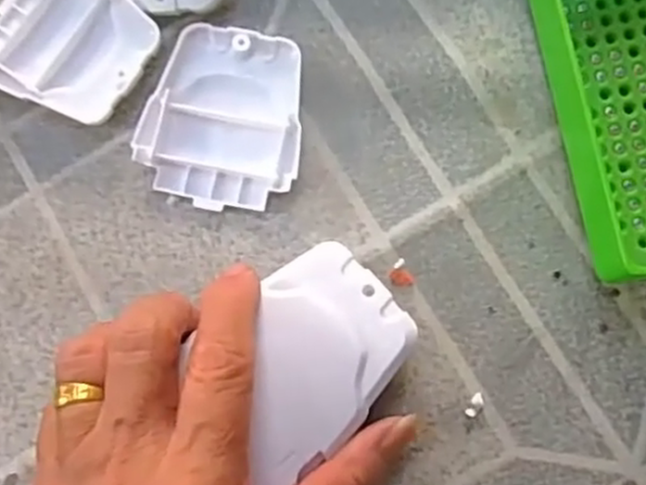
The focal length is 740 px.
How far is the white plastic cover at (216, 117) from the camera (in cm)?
28.5
